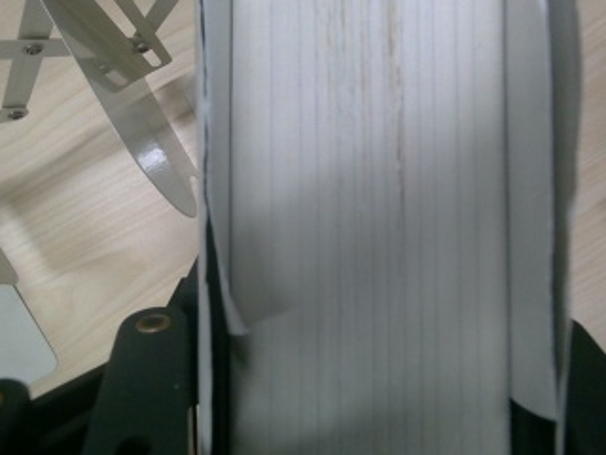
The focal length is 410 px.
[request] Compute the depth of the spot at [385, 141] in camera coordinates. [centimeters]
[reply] 6.9 cm
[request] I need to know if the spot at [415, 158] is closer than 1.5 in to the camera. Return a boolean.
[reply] false
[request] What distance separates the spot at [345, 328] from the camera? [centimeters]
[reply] 6.9 cm
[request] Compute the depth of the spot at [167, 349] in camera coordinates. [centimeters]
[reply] 6.6 cm
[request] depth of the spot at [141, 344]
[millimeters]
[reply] 67 mm
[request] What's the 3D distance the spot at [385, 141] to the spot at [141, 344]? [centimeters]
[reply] 5.3 cm
